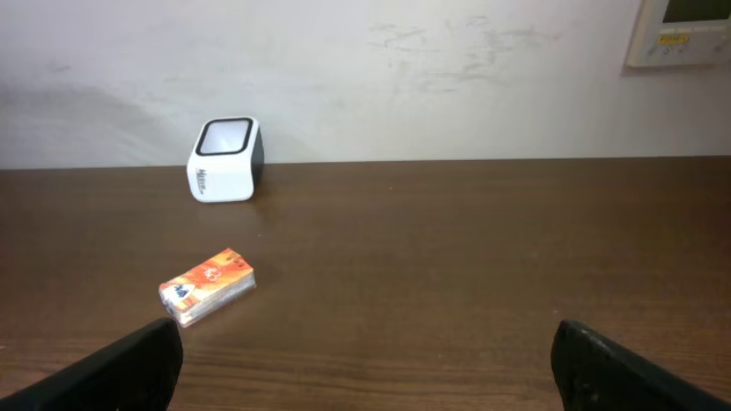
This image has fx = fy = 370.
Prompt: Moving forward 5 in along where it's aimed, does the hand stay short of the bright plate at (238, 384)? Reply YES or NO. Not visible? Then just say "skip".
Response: skip

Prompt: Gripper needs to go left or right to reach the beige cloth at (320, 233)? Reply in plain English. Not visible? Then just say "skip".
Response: skip

Prompt: What's the lateral misalignment of the orange box at (208, 284) relative to the jaws? Reply in plain English. Not visible? Then just say "skip".
Response: Close to 5.6 in left.

